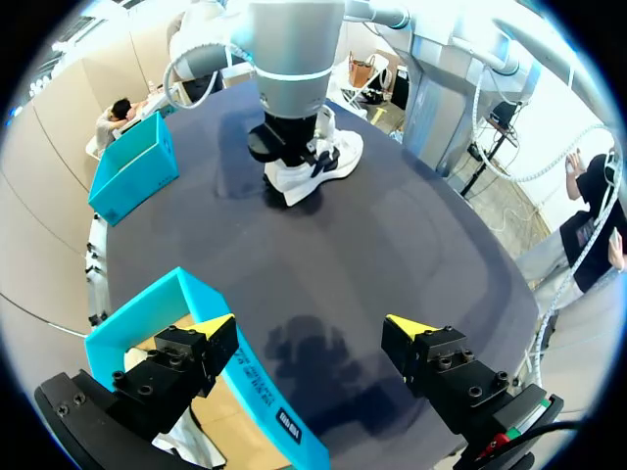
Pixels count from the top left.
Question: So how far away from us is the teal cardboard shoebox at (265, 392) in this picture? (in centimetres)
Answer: 23.3 centimeters.

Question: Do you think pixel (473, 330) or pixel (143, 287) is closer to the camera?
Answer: The closer one is pixel (473, 330).

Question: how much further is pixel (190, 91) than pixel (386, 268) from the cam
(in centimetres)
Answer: Close to 62.9 centimeters.

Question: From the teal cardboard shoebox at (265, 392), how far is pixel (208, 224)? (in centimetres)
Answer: Close to 36.7 centimeters.

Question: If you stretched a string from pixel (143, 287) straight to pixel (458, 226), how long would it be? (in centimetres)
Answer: approx 78.2 centimeters

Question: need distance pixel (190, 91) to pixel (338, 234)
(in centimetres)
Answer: Estimated: 152.6 centimeters.

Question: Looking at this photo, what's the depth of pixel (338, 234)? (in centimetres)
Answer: Looks like 42.0 centimeters.

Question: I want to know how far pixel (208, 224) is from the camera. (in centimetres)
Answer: Somewhere near 43.6 centimeters.

